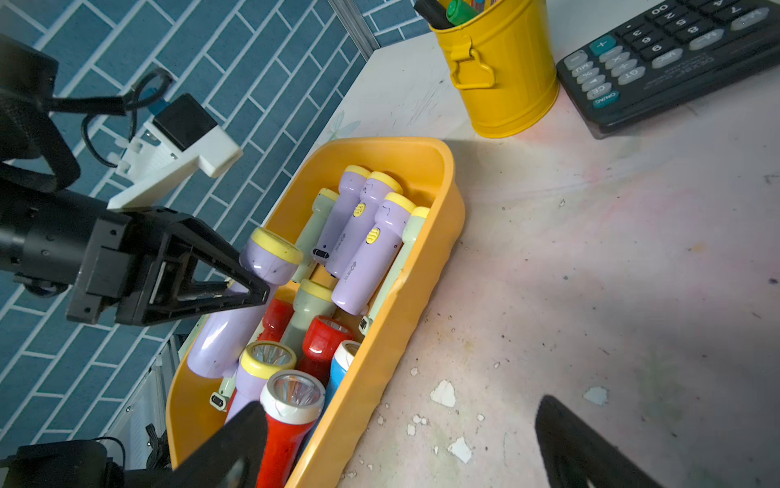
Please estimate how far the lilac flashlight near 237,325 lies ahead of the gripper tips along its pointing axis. 11.8 cm.
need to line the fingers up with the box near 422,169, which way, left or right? Right.
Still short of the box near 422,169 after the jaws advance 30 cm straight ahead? No.
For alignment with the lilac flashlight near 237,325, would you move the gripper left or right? Left.
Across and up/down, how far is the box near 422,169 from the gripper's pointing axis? Right: 2.8 cm, up: 3.2 cm.
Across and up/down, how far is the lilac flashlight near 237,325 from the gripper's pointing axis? Left: 13.4 cm, down: 6.7 cm.
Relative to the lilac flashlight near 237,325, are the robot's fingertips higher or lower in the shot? Lower.
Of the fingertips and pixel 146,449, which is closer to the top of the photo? The fingertips.
